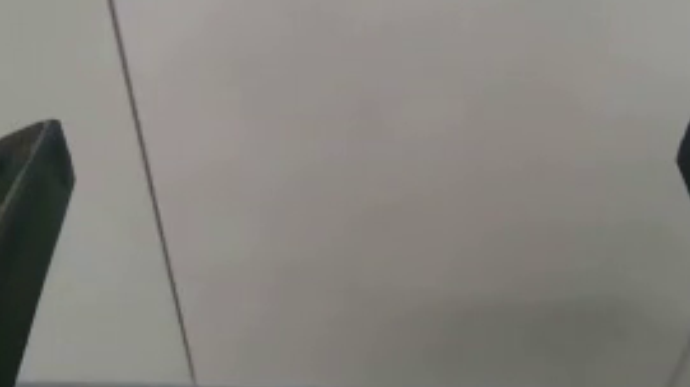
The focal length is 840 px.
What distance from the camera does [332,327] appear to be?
67.5cm

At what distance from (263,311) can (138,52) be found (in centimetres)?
26.0

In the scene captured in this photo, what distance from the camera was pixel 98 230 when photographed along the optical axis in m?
0.593

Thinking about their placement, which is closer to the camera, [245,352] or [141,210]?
[141,210]

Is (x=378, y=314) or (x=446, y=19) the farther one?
(x=378, y=314)

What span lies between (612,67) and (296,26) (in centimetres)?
18.2

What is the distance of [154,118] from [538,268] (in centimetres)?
29.5

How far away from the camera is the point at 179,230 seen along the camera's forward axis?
0.591 meters

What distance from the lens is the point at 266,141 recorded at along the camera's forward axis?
1.731 feet

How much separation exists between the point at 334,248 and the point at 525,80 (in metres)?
0.191

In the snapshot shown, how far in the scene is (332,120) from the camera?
51.4 cm

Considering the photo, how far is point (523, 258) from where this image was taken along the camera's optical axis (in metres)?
0.606

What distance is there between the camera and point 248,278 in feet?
2.073

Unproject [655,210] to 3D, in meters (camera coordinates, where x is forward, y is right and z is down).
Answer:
(0.564, 0.208, 0.011)

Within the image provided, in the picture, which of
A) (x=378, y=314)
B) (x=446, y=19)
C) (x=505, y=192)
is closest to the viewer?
(x=446, y=19)

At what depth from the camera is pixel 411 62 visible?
18.92 inches

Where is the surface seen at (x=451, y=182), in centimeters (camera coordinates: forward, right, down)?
(55.1, 7.0, -0.7)

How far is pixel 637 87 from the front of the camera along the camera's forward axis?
0.492 metres

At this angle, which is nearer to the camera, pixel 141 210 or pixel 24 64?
pixel 24 64

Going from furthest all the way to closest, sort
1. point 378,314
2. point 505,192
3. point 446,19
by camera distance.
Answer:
point 378,314, point 505,192, point 446,19

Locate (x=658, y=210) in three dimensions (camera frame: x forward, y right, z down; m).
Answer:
(0.564, 0.210, 0.011)

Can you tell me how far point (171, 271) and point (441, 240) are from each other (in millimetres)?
204

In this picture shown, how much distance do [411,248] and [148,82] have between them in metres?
0.222
